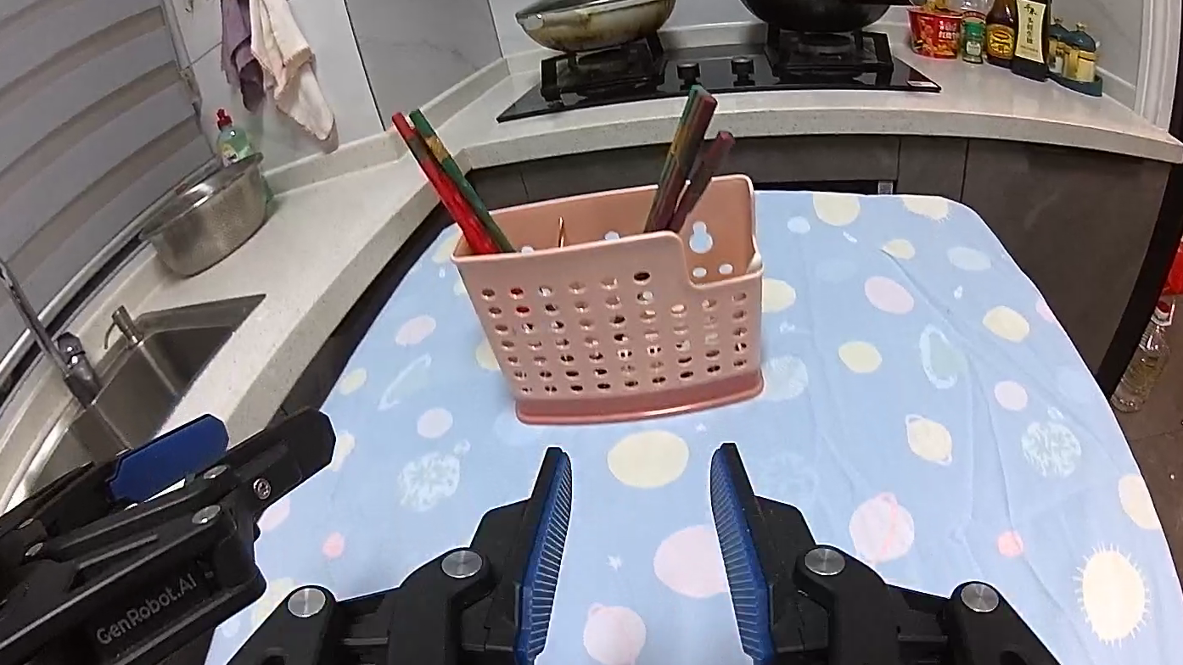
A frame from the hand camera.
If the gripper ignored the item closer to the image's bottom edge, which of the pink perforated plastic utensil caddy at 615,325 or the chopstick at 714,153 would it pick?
The chopstick
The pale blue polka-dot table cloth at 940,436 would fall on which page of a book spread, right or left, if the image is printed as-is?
Right
